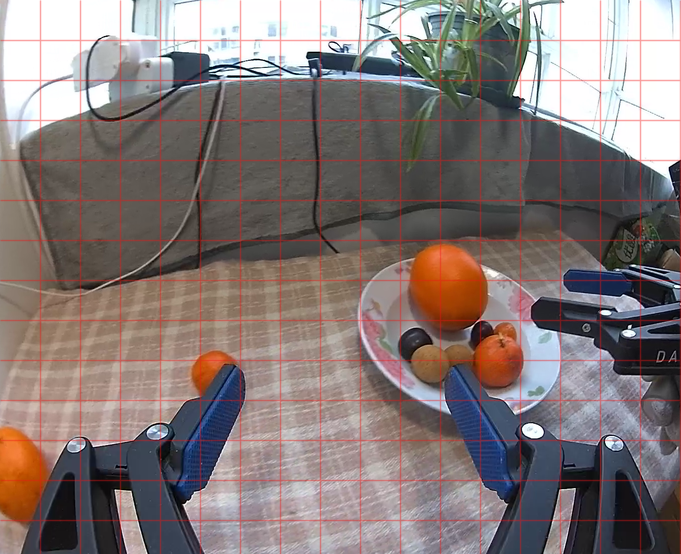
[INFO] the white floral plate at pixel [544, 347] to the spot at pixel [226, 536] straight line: 27.6 cm
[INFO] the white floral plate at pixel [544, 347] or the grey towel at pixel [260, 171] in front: The white floral plate
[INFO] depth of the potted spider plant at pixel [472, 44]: 19.6 cm
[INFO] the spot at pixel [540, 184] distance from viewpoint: 41.6 cm
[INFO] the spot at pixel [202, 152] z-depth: 26.7 cm
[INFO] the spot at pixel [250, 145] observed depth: 28.4 cm
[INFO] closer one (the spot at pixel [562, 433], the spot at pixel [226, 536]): The spot at pixel [226, 536]
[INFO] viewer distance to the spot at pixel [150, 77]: 21.7 cm
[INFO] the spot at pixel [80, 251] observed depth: 27.7 cm
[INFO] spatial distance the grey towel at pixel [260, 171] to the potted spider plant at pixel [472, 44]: 24.1 cm
